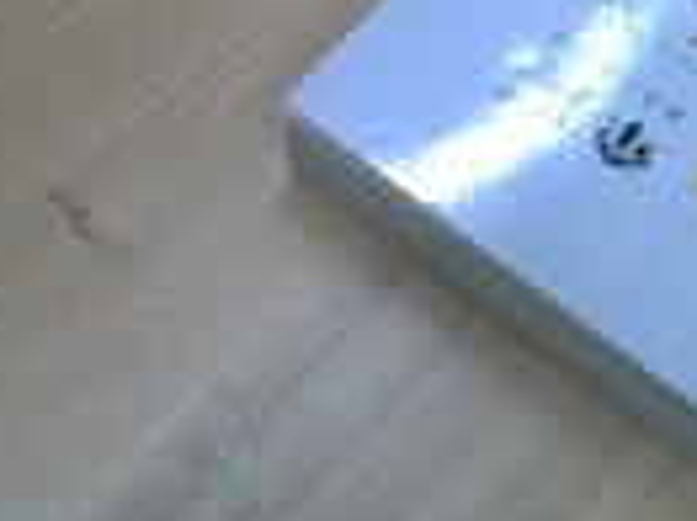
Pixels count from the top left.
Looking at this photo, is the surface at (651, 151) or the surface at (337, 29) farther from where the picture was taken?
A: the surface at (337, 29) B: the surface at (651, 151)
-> A: the surface at (337, 29)
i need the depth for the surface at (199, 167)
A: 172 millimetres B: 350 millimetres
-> A: 172 millimetres
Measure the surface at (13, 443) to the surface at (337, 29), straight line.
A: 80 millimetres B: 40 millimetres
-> A: 80 millimetres
